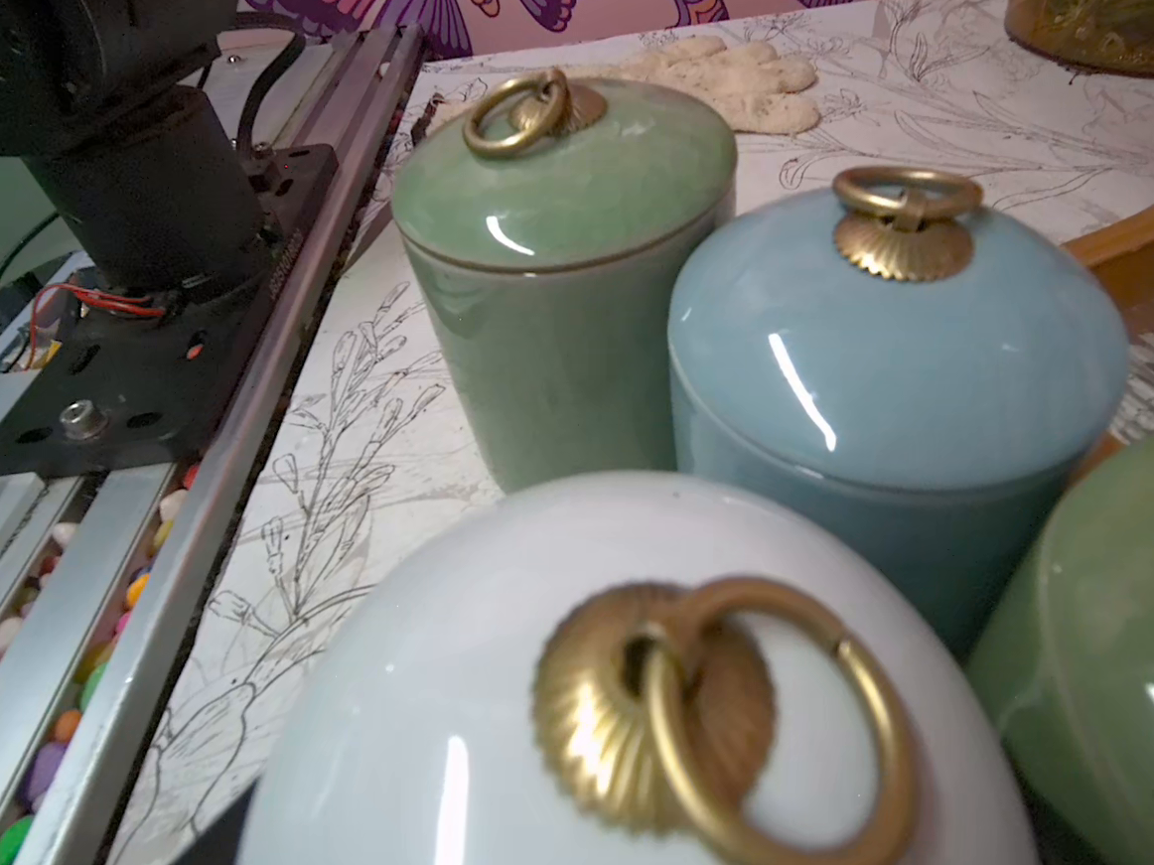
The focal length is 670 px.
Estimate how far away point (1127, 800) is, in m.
0.066
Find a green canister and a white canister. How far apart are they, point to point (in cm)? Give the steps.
Green canister: at (560, 196), depth ≈ 13.3 cm
White canister: at (481, 800), depth ≈ 5.3 cm
Difference across the image ≈ 6.3 cm
Depth difference = 13.3 − 5.3 = 8.0 cm
Straight-line distance = √(difference across the image² + depth difference²) = √(6.3² + 8.0²) = 10.2 cm
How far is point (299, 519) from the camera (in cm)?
19.7
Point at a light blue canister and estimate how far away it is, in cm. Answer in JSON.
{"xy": [898, 350], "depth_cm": 9.9}
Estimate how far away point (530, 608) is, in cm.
6.4
